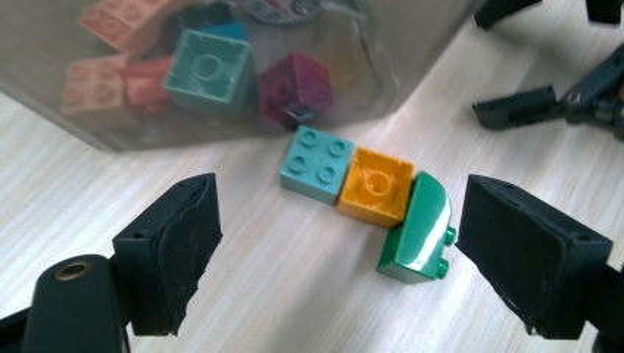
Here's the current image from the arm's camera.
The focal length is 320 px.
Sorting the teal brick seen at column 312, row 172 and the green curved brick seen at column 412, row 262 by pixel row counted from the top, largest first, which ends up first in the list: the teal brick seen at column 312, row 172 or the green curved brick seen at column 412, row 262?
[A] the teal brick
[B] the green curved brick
[B] the green curved brick
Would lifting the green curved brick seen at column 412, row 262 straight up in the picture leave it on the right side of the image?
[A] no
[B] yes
[B] yes
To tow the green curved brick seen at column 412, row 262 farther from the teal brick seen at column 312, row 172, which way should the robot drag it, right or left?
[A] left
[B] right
[B] right
